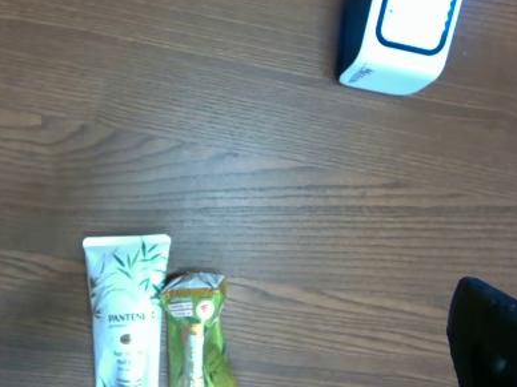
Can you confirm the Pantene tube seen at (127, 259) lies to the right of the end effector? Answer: No
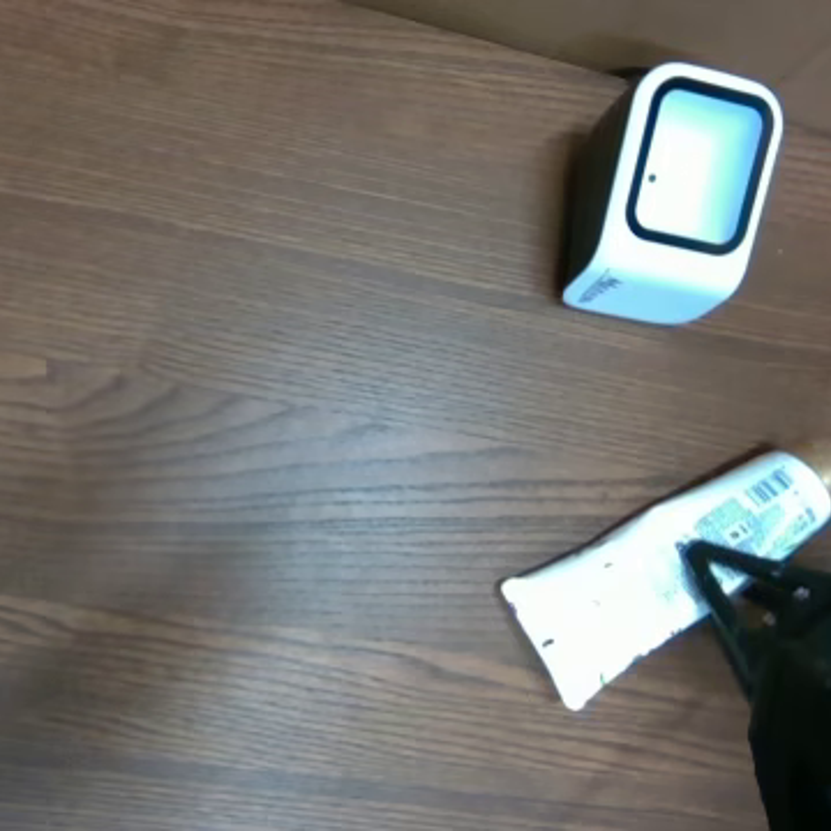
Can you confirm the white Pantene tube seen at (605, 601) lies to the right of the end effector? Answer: Yes
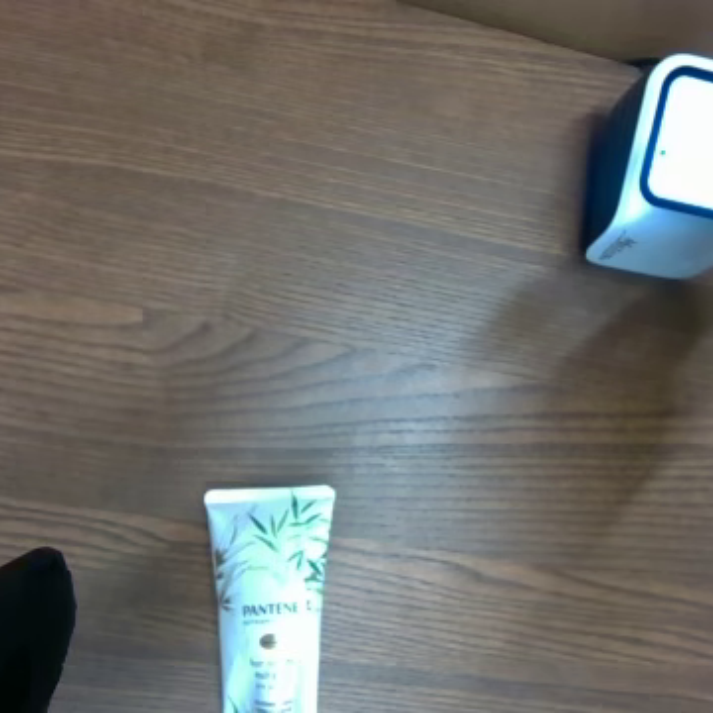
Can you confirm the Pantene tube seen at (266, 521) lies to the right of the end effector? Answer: No
